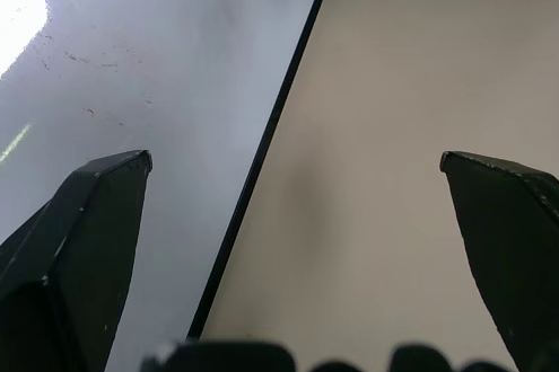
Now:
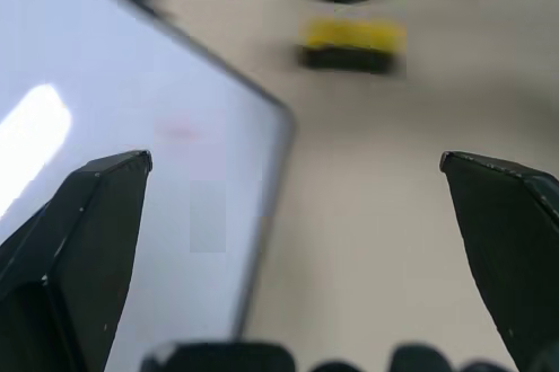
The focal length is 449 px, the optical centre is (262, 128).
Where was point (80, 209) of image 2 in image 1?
on the gripper
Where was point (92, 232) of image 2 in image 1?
on the gripper
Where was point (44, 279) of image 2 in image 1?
on the gripper
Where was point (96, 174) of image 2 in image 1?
on the gripper
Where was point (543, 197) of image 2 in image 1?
on the gripper
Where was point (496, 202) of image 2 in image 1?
on the gripper
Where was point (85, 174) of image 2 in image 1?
on the gripper
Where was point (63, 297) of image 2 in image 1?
on the gripper
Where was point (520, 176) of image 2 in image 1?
on the gripper
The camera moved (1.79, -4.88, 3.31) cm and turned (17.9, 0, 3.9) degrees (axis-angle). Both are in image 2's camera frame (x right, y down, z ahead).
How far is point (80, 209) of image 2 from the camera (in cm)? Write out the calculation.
Match in image 1: it moves with the camera, so can't triangulate
Depth ≈ 6.8 cm
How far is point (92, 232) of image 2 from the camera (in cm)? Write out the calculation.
Match in image 1: it moves with the camera, so can't triangulate
Depth ≈ 6.9 cm
